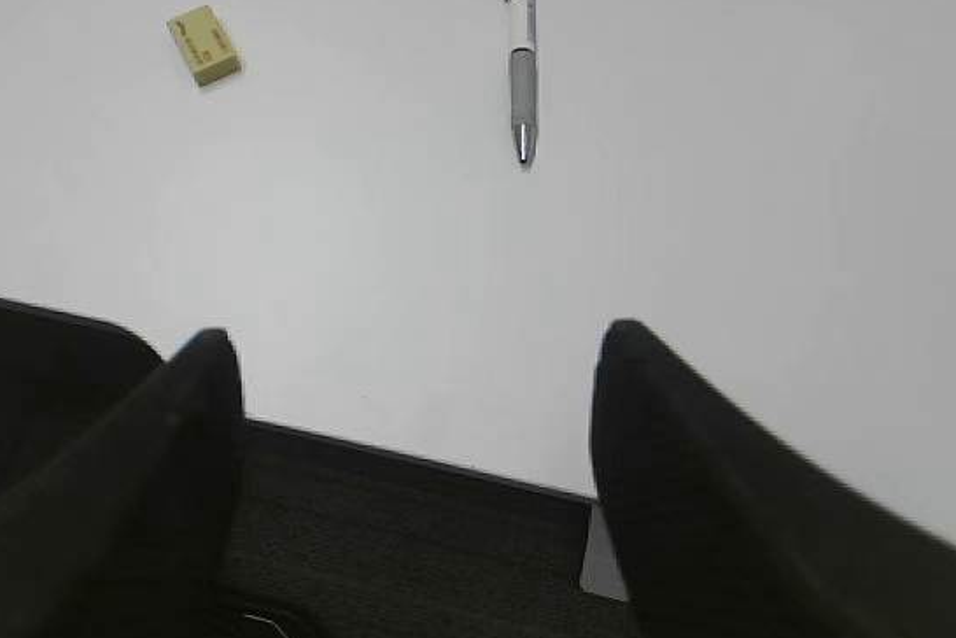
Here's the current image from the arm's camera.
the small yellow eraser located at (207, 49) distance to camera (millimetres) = 385
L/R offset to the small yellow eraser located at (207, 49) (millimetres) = left: 91
